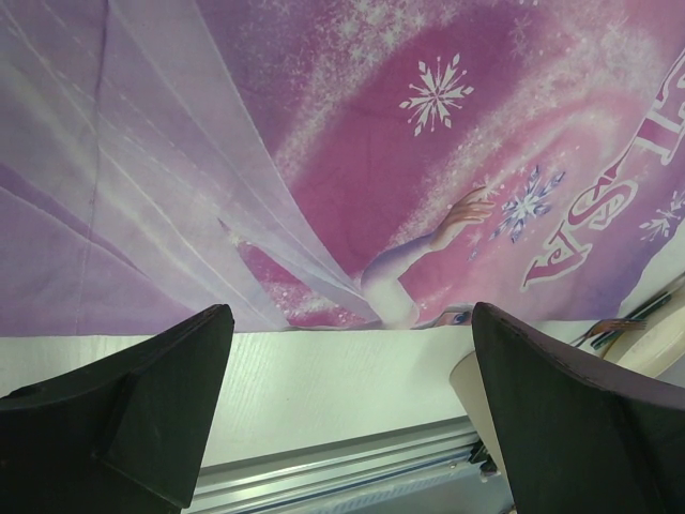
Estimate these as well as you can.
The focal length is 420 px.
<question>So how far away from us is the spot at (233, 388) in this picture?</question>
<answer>about 12.2 inches</answer>
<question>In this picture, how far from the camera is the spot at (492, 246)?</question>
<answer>about 12.8 inches</answer>
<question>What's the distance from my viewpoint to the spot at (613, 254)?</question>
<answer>about 16.5 inches</answer>
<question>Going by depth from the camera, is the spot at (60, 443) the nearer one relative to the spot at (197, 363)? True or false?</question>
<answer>true</answer>
